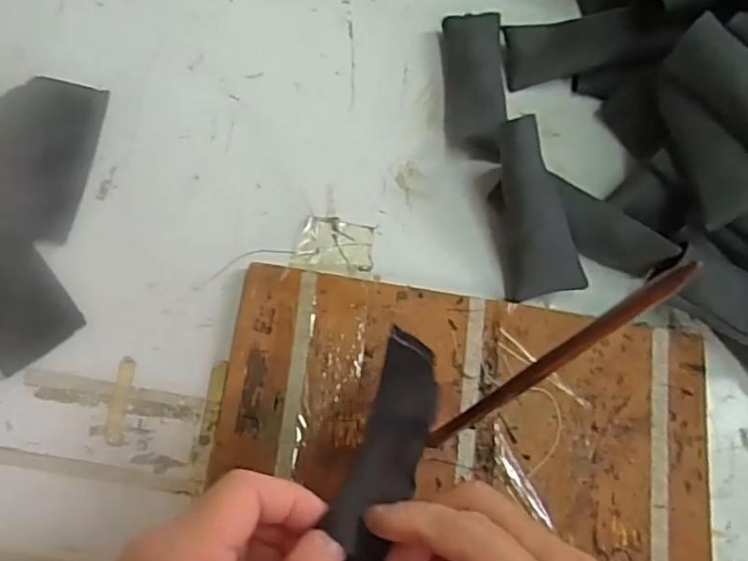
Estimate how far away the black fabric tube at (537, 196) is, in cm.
36.4
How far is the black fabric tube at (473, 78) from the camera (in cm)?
41.0
